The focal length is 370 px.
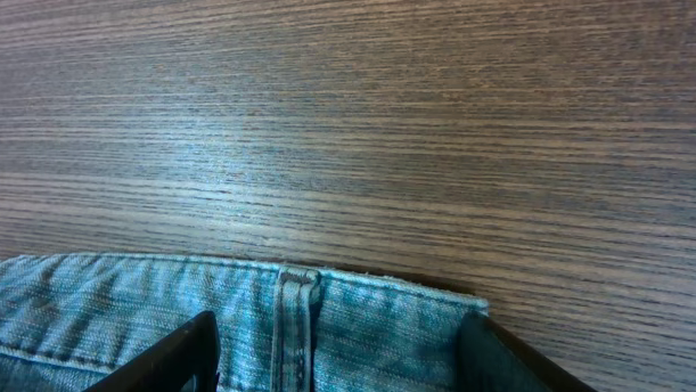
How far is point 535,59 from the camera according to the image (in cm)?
10.2

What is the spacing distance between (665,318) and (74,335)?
0.19 metres

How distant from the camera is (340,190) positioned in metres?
0.12

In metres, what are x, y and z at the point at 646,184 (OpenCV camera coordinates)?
(0.077, -0.003, 0.094)

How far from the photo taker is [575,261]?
0.10 m

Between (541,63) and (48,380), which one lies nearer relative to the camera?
(541,63)

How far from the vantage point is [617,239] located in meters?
0.10

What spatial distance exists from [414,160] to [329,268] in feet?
0.14

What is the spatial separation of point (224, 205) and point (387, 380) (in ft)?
0.25

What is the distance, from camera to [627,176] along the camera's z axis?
0.312 ft

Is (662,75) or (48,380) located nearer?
(662,75)

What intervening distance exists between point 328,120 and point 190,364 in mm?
78

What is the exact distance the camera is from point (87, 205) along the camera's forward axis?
0.487 feet

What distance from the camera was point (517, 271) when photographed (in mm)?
102

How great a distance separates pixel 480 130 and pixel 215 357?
94mm

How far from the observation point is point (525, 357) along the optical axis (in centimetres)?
6.8

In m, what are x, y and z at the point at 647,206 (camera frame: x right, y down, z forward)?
(0.077, 0.003, 0.094)

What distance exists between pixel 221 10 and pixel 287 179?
0.219ft

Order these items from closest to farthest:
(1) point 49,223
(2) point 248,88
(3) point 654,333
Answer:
(3) point 654,333, (2) point 248,88, (1) point 49,223

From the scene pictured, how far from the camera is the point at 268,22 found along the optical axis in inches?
4.96

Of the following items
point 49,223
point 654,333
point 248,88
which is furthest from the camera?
point 49,223

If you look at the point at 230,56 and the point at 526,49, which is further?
the point at 230,56

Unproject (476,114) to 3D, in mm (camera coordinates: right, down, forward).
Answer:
(37, -23, 106)
